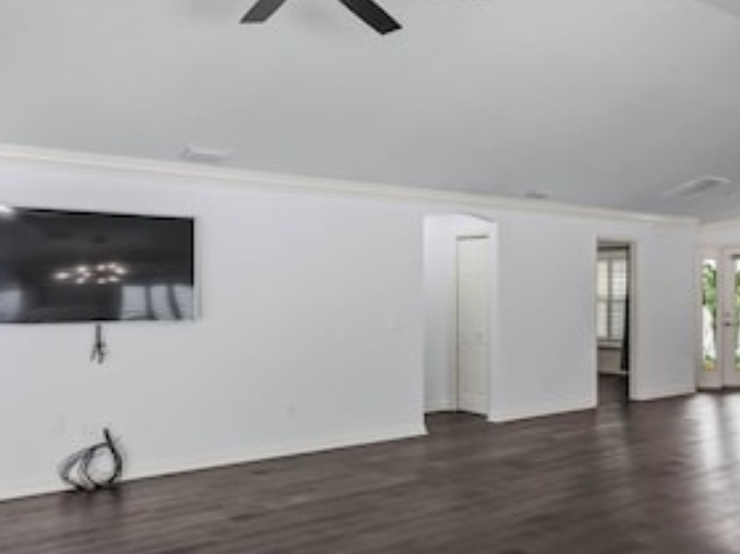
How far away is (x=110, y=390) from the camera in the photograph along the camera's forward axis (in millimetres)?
6779

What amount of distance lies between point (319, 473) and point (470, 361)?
3.40 meters

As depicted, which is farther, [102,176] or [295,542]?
[102,176]

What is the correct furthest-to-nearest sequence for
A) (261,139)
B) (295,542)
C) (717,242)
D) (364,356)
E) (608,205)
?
1. (717,242)
2. (608,205)
3. (364,356)
4. (261,139)
5. (295,542)

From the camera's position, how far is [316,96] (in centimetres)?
595

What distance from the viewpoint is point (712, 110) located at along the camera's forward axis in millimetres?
7004

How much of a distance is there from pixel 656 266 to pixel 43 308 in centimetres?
747

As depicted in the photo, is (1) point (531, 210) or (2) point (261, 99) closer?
(2) point (261, 99)

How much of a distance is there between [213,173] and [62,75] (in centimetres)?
194

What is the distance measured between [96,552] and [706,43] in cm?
503

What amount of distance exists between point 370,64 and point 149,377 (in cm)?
306

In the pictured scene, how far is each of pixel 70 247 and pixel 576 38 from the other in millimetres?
3882

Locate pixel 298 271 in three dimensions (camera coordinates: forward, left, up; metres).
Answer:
(7.74, 0.60, 0.05)

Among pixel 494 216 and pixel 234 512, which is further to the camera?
pixel 494 216

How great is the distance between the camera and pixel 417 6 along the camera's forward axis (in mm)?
4896

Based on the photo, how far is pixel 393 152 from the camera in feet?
23.5

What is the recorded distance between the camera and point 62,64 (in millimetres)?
5174

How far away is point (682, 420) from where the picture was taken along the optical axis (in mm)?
9001

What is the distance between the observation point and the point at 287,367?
25.1ft

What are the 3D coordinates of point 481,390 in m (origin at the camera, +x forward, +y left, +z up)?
(9.71, -1.31, -1.31)

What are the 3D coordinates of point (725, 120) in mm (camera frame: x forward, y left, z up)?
(7302, -3202, 1410)

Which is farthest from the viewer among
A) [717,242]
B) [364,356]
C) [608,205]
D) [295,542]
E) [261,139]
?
[717,242]

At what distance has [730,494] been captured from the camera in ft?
18.8
